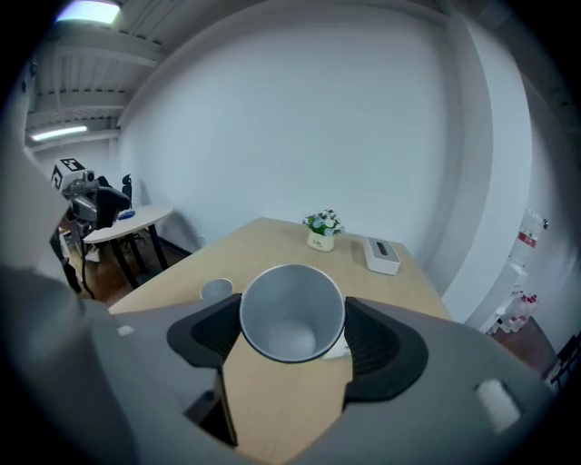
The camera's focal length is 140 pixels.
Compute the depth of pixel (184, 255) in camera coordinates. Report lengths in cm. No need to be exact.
162 centimeters
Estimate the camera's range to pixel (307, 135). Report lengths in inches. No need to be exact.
27 inches
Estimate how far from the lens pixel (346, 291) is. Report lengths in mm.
404 millimeters
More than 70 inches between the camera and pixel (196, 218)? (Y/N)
N
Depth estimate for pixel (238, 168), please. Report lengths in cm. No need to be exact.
91 centimeters
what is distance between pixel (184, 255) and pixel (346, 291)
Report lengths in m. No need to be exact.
2.07 meters
